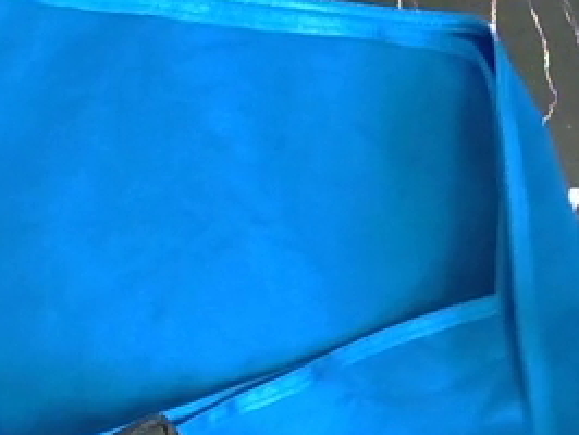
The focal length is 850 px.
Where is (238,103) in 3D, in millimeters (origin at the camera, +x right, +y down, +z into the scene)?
(-19, -45, 361)

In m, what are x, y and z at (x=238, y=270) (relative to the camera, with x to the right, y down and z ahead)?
(-0.020, 0.022, 0.353)

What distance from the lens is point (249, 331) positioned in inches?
13.86

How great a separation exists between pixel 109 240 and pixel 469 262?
0.164 metres

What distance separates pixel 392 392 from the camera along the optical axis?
0.375m

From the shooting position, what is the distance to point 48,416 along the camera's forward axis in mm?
319

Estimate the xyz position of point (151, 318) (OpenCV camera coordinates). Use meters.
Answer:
(-0.052, 0.039, 0.337)

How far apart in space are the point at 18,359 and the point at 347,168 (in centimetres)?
15.3

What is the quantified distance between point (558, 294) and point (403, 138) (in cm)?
10.2

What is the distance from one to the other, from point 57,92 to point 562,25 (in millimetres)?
254

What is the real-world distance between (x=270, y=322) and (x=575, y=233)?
15.9 cm

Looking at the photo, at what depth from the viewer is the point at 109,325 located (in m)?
0.331

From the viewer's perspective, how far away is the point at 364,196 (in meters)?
0.380

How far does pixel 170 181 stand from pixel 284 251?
53 millimetres

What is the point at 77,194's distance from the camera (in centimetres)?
33.2

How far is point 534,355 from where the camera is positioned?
14.42 inches

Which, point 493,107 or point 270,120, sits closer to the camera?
point 270,120

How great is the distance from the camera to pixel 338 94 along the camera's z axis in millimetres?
380

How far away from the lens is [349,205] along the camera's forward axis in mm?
377
